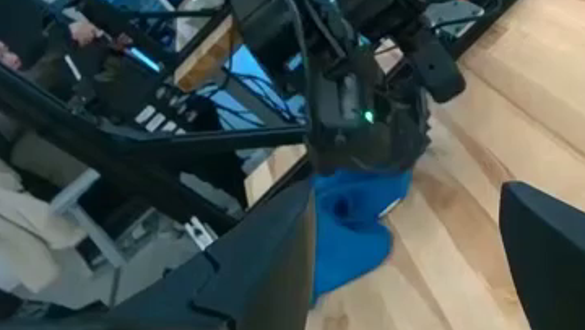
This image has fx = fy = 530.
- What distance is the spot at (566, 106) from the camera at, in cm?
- 48.6 centimeters
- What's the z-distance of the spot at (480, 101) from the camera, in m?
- 0.586 meters
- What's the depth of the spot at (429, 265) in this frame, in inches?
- 20.1 inches
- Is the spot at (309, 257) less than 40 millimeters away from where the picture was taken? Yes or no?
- no
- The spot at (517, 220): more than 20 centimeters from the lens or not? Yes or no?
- no
